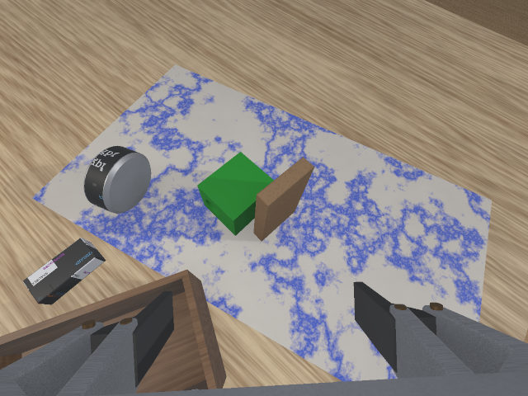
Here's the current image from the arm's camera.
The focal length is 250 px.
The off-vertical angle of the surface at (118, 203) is 0 deg.
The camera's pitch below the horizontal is 64 deg.
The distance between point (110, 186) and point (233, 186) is 14.3 centimetres.
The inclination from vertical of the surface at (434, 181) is 90 deg.
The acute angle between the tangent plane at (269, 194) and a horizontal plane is 0 deg.
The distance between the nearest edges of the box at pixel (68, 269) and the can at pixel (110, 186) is 4.3 centimetres.
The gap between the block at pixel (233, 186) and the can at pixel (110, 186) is 8.6 centimetres.
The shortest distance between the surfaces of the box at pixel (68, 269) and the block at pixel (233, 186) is 14.5 centimetres.
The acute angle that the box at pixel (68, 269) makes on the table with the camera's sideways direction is 48 deg.
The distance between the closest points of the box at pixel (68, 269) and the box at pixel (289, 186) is 19.6 centimetres.
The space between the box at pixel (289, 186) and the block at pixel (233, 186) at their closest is 1.5 centimetres.
